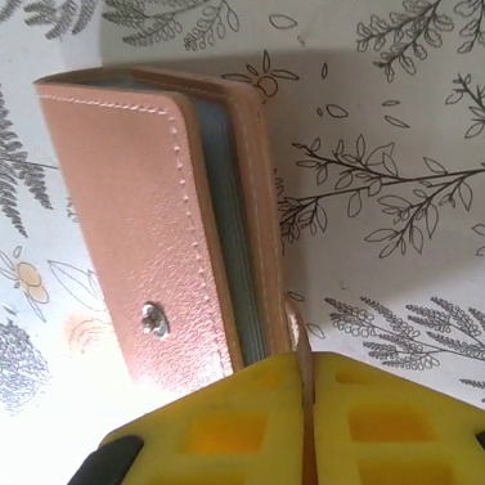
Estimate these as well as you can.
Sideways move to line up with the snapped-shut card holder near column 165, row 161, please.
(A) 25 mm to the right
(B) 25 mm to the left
B
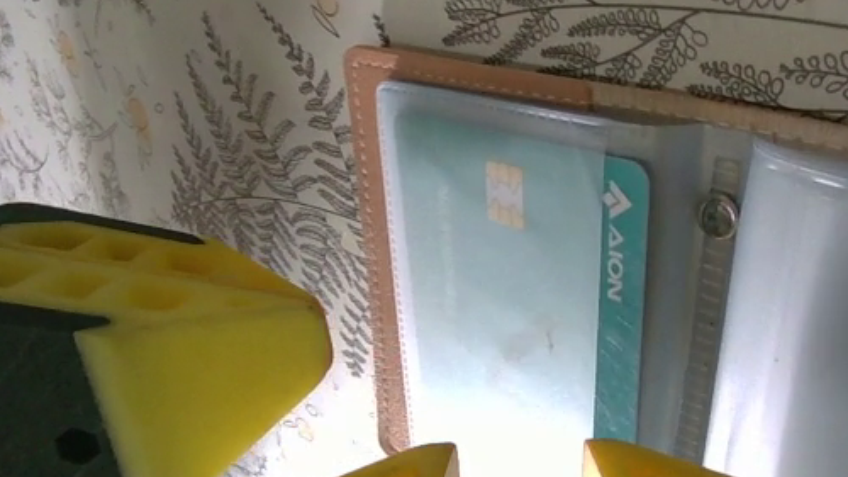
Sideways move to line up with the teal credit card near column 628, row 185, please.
15 mm to the right
